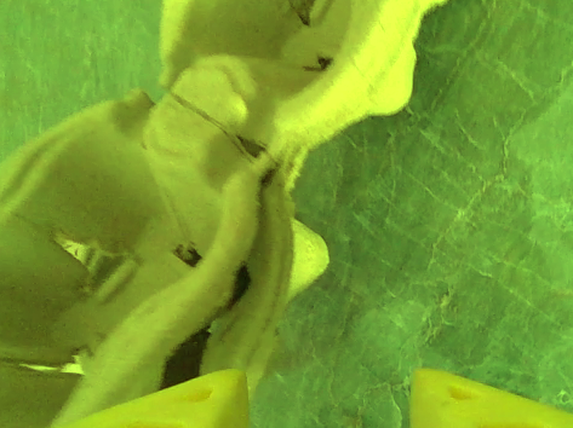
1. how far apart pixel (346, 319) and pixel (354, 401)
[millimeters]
40 mm
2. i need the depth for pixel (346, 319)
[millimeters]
215 mm
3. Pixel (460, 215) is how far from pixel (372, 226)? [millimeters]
40 mm
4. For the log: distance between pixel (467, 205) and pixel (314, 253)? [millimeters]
57 mm
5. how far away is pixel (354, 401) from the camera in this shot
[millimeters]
219 mm
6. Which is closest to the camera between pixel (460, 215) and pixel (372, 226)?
pixel (460, 215)
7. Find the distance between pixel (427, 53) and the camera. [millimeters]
166 mm
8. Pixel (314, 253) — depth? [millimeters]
164 mm
